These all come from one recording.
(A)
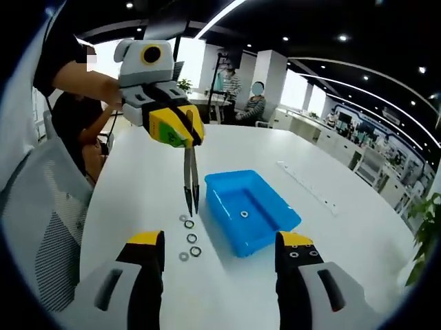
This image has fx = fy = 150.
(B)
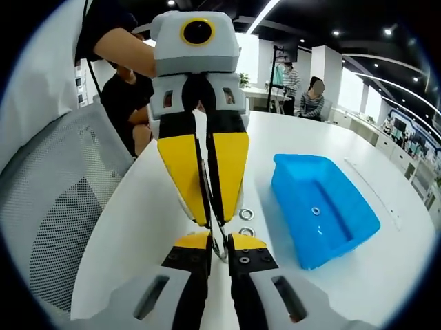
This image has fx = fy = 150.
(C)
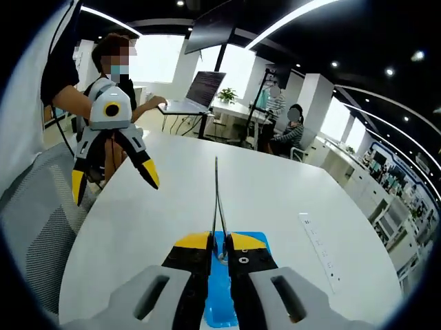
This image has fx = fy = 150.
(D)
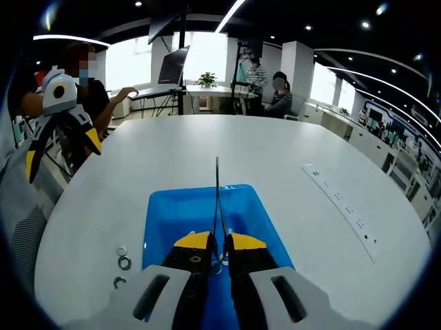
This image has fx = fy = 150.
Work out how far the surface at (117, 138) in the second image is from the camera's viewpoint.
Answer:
23.9 cm
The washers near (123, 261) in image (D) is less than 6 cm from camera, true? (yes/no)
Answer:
no
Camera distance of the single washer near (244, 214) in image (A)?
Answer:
27.6 cm
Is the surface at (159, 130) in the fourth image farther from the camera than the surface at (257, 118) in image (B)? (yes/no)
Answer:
no
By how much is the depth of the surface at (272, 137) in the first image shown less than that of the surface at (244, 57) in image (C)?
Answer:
246.8 cm
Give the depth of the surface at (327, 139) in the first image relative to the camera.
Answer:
199.4 cm
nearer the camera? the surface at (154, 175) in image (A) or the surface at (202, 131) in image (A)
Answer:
the surface at (202, 131) in image (A)
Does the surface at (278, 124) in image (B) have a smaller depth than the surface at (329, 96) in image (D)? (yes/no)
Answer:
yes
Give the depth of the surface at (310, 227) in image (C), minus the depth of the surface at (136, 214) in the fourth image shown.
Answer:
18.2 cm
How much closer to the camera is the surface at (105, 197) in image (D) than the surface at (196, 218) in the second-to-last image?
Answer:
12.1 cm
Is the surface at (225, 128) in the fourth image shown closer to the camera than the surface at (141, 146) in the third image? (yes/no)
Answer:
no
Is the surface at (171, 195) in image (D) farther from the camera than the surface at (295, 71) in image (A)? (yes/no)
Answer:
no
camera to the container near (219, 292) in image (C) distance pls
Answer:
17.7 cm
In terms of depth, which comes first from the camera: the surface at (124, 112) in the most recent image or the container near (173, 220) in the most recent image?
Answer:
the container near (173, 220) in the most recent image
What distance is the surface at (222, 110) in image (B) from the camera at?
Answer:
9.2 cm
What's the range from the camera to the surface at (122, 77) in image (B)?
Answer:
54.5 cm
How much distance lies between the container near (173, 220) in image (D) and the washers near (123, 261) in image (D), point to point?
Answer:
9.0 cm
